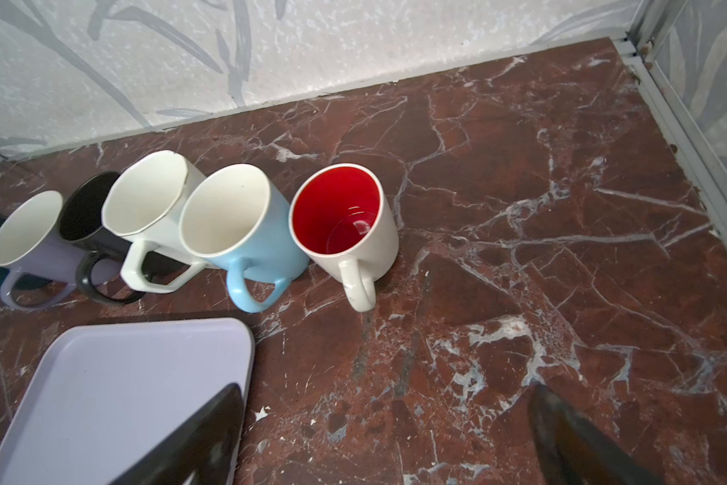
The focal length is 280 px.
- With respect to the gripper, is the light blue mug @ (234, 220) located on the left or on the right?
- Left
- Can you tell me the distance from the gripper's fingers to the handle @ (357, 282)?
- Approx. 5.2 inches
- How much lateral travel brings the tool tip in line with the dark mug @ (79, 227)?
- Left 12.9 inches
- Relative to the hand, does the white mug @ (340, 217) fall on the left or right?
- Left
- Work out how far the light blue mug @ (234, 220) is from the camera's viewpoint.
- Approx. 10.9 inches
